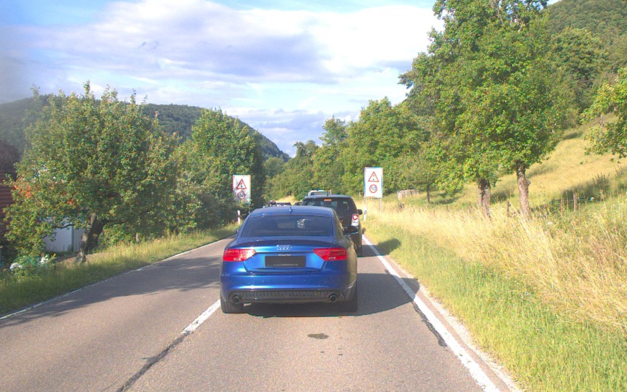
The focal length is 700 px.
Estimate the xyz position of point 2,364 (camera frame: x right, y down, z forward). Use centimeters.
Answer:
(-302, 156, 699)

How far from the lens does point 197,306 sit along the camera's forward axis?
10216mm

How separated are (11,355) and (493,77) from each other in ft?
56.1

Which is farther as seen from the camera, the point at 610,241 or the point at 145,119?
the point at 145,119

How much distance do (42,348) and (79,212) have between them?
20.7 metres

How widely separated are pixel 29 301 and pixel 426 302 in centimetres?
631

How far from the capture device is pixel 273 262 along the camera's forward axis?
8553mm

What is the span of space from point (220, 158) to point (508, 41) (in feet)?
119

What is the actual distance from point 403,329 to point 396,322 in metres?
0.51

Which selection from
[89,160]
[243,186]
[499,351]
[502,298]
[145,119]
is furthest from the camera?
[243,186]

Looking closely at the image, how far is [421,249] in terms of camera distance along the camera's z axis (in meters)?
17.5

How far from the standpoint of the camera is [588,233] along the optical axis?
35.2ft

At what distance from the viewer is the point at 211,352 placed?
283 inches

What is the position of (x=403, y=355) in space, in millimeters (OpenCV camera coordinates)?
(888, 1502, 6860)

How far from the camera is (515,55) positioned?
21329 millimetres

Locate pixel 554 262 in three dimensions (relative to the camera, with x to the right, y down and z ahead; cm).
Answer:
(319, 84, 906)

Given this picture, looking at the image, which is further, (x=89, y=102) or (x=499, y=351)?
(x=89, y=102)

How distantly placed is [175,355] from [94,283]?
25.6 feet

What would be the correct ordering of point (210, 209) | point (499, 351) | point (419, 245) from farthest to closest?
point (210, 209) > point (419, 245) > point (499, 351)

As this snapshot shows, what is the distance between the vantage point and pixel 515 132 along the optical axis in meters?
21.3

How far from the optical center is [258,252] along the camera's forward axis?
8551mm

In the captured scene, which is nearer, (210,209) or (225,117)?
(210,209)

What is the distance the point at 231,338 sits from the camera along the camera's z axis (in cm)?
780
